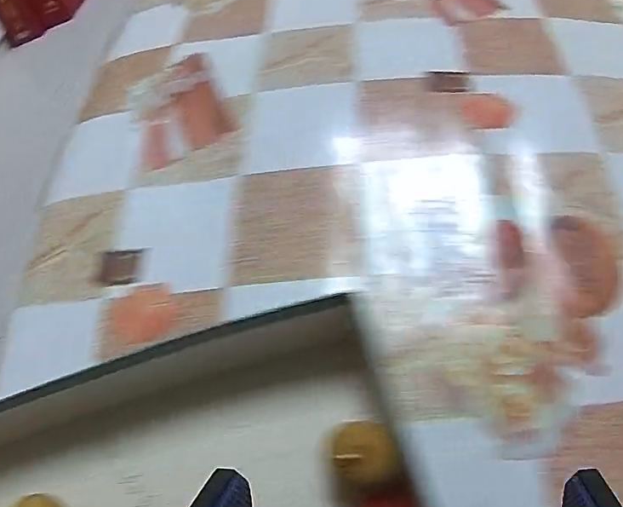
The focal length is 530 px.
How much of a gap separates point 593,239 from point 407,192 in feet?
0.30

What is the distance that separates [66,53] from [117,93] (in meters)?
1.51

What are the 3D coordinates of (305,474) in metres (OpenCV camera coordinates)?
(-0.004, 0.081, 0.184)

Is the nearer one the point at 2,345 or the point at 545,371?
the point at 545,371

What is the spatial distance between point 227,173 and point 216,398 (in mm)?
124

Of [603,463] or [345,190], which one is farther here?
[345,190]

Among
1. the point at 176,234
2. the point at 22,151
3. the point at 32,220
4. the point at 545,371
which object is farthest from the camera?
the point at 22,151

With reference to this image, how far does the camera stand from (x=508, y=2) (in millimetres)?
332

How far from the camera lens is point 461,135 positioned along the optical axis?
10.47 inches

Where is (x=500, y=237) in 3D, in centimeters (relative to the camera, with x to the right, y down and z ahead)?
(8.5, -0.9, 22.8)

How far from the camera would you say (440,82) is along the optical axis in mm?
292

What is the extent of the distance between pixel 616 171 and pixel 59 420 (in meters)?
0.29

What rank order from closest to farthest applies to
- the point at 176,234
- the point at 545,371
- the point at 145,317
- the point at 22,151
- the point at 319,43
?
the point at 545,371 < the point at 145,317 < the point at 176,234 < the point at 319,43 < the point at 22,151

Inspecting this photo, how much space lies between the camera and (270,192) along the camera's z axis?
0.27 m

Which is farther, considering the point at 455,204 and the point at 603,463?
the point at 455,204

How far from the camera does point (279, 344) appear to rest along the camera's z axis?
203 mm

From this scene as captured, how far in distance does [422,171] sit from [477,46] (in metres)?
0.12

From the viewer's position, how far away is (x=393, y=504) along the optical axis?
15.9 centimetres

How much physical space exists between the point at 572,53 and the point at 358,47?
137mm

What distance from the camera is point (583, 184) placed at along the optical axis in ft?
0.78

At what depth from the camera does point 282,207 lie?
259 millimetres

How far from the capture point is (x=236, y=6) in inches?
14.73

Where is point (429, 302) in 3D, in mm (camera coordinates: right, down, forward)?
(50, 20, 218)
